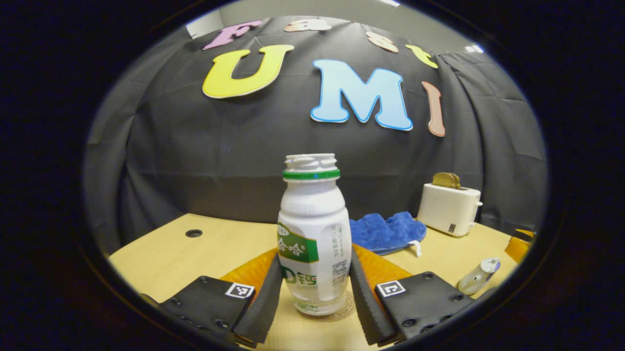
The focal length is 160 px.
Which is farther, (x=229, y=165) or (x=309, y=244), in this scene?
(x=229, y=165)

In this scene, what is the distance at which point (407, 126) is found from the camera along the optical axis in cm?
48.6

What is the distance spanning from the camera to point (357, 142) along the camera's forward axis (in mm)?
486

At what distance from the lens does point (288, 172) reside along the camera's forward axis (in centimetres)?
9.6

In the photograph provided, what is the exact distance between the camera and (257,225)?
0.46 meters

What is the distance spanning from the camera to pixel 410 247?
0.32 m

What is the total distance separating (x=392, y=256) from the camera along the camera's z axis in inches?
11.70

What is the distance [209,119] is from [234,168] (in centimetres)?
23.8

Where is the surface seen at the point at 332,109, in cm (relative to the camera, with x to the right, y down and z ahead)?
(6.4, -25.9, 46.6)

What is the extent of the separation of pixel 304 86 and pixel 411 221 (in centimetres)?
64.2

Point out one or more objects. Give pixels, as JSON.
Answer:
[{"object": "uncapped white water bottle", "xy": [315, 229]}, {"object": "round brown coaster", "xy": [344, 315]}, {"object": "teapot", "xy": [479, 276]}]

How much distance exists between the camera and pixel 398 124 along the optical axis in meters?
0.48

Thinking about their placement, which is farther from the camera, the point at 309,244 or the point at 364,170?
the point at 364,170

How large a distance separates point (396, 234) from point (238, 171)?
0.51 meters

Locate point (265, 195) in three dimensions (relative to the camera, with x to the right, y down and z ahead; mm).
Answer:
(-150, 62, 475)

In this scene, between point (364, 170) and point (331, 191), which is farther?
point (364, 170)

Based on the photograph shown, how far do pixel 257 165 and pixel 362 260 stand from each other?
435mm

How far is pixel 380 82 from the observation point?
0.47 metres
